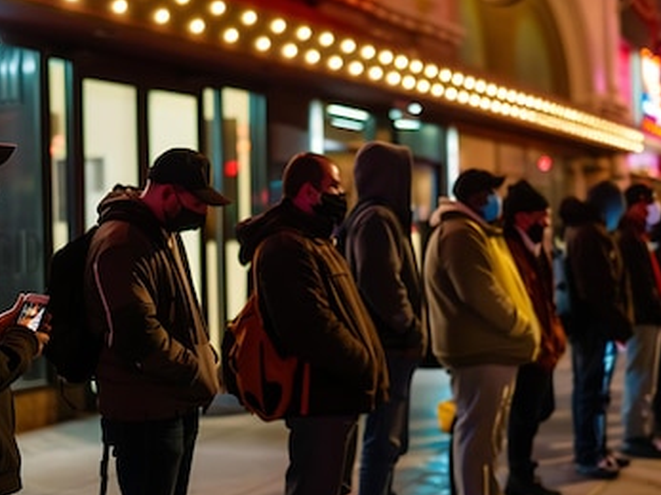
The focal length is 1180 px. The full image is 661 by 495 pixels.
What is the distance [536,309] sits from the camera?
23.0 feet

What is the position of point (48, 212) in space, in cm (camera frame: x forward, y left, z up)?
(937, 221, 28)

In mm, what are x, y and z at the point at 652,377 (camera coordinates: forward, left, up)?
(8633, -2366, -959)

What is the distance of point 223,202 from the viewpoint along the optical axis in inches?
176

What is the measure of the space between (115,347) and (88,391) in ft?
17.9

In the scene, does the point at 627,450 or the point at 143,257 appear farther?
the point at 627,450

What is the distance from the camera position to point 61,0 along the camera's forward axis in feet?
27.0

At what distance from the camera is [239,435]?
31.1ft

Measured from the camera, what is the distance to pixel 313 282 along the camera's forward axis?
4706 mm

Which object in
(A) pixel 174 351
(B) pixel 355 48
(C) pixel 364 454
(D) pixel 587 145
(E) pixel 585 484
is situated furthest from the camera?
(D) pixel 587 145

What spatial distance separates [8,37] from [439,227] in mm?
4233

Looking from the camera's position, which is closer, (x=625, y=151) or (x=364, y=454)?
(x=364, y=454)

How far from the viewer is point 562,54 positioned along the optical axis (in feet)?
69.0

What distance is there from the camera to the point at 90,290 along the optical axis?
4.28 metres

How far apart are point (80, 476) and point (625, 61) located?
18400 millimetres

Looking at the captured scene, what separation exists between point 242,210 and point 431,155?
13.7ft

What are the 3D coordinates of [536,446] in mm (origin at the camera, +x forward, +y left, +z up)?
(9096, -1587, -1536)

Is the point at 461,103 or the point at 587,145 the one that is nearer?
the point at 461,103

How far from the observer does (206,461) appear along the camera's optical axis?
8446 millimetres

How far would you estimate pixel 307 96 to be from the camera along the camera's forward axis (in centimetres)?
1264

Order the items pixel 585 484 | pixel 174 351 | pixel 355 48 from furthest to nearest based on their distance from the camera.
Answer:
1. pixel 355 48
2. pixel 585 484
3. pixel 174 351

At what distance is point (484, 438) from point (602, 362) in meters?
2.09

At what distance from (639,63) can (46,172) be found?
59.4 feet
